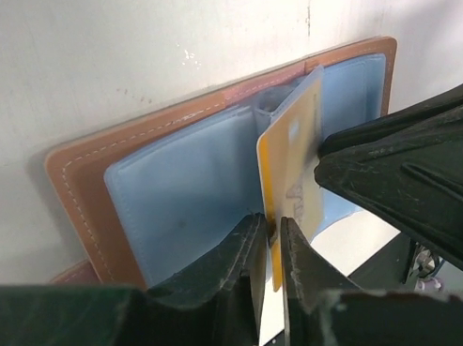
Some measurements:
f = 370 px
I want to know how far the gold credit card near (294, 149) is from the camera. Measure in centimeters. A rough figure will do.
Around 15 cm.
